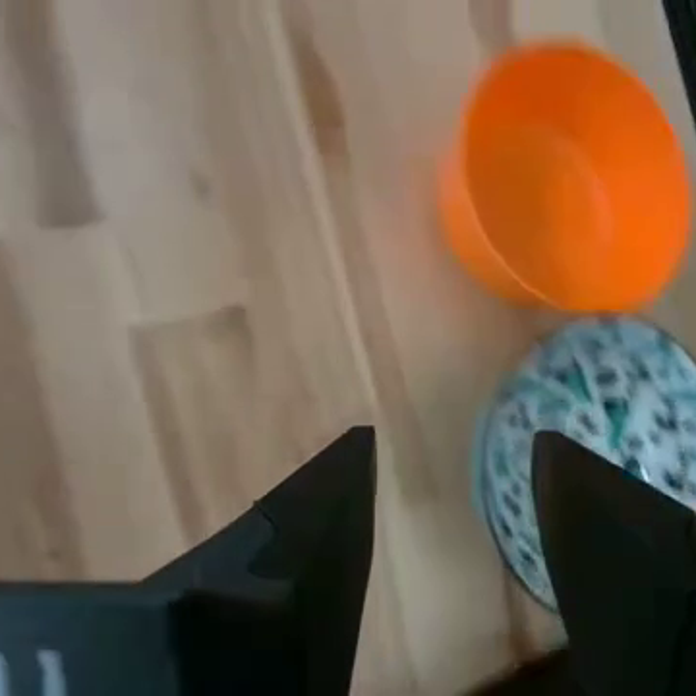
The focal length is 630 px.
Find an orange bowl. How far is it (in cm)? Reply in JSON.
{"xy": [563, 174], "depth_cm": 32.2}
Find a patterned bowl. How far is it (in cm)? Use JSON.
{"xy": [609, 387], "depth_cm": 30.2}
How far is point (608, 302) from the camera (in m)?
0.296
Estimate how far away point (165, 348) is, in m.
0.238
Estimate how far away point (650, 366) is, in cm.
30.1
